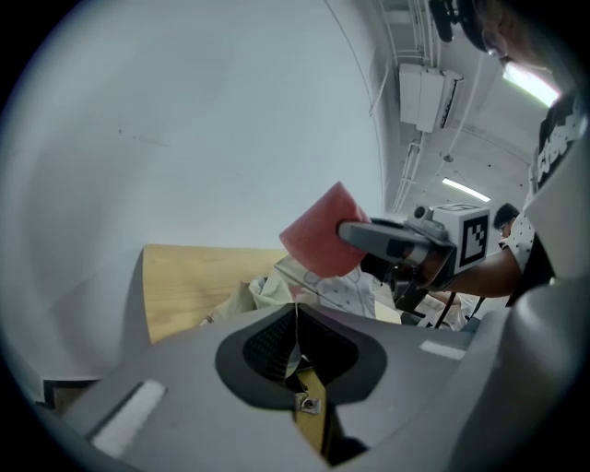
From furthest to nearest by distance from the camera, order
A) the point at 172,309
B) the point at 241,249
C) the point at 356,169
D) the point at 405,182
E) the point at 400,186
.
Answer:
the point at 400,186
the point at 405,182
the point at 356,169
the point at 241,249
the point at 172,309

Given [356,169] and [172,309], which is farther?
[356,169]

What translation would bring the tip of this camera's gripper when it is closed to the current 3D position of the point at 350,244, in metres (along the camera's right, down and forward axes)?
(0.063, -0.041, 0.056)

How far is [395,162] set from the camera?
2.624 metres

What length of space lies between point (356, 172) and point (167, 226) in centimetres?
135.3

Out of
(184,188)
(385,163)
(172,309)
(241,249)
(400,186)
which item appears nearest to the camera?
(172,309)

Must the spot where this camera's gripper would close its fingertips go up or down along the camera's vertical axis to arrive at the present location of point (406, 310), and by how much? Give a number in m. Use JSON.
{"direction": "down", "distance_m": 0.052}

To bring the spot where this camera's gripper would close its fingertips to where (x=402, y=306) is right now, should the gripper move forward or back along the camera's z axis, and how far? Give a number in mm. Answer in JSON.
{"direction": "forward", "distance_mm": 41}

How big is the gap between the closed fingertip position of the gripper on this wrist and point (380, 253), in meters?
0.095

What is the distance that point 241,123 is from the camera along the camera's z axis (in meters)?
0.333

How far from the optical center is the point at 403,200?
12.555ft

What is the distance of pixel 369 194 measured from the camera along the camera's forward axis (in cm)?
179.8

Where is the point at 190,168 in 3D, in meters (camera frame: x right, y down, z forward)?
(-0.268, -0.174, 0.292)

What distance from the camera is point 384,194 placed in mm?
3253

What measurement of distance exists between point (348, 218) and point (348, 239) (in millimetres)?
25

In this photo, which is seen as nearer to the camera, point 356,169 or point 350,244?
point 350,244

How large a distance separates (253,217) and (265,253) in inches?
6.38

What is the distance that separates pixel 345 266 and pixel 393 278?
0.240 ft

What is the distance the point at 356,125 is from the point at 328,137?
0.438 metres

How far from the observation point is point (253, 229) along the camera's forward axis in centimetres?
54.2

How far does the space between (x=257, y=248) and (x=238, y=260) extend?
0.172 meters

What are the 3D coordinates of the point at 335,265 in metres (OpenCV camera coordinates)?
(0.055, 0.041, 0.179)

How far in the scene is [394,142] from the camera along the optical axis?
2083mm

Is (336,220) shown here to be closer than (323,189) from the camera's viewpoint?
Yes

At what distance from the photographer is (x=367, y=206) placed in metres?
1.977

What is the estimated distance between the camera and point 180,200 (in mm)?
304

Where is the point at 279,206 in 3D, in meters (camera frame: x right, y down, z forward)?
(-0.061, -0.128, 0.600)
